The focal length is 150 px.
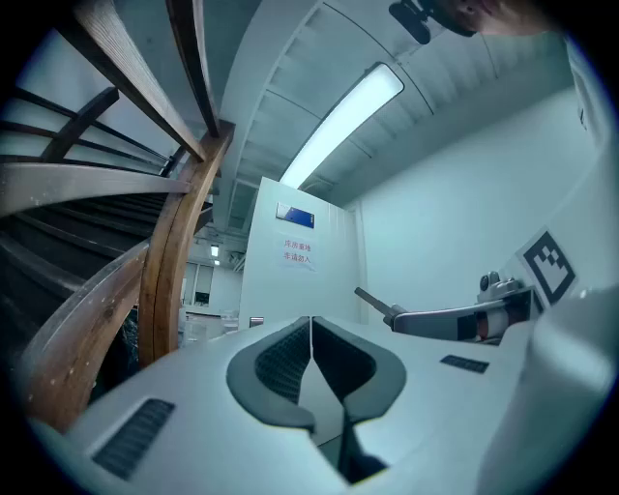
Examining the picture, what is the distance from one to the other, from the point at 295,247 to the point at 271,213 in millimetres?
273

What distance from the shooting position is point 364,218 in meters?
1.265

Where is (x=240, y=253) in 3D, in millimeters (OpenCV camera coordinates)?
(-1882, 172, 3708)

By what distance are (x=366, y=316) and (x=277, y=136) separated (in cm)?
177.0

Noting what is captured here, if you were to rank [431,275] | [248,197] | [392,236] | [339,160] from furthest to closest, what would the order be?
[248,197]
[339,160]
[392,236]
[431,275]

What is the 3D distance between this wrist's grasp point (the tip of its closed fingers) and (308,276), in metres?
0.834

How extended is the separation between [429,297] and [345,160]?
56.81 inches

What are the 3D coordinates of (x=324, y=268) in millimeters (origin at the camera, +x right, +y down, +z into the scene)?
(100, 148, 1017)

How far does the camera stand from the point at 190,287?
3.958 metres

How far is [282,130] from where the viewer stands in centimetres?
110.3

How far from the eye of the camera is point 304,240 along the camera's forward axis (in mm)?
984

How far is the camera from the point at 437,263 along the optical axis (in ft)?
2.330

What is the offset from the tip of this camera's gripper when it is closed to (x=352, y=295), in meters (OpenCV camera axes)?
(0.325, 0.326, 0.985)

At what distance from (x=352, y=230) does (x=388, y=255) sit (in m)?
0.400

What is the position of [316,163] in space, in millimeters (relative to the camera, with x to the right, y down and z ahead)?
(52, -668, 1069)

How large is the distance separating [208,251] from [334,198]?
375.5cm

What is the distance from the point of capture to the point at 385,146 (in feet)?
3.817

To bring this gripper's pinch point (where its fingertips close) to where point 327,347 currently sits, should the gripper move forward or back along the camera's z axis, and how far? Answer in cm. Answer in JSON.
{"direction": "back", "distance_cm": 2.5}

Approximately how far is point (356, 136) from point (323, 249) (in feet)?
3.635

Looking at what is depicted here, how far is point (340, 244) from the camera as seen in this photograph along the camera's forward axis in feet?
3.816

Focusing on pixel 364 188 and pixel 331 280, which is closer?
pixel 331 280

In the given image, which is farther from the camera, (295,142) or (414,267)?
(295,142)

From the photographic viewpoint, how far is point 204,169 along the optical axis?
64.8 centimetres

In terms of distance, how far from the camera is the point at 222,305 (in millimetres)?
4221

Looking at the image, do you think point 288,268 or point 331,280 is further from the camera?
point 331,280

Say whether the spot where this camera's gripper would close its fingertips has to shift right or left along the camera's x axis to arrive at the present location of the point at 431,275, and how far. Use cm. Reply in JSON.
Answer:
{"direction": "right", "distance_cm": 72.7}

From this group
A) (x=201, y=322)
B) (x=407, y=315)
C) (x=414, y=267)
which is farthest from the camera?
(x=201, y=322)
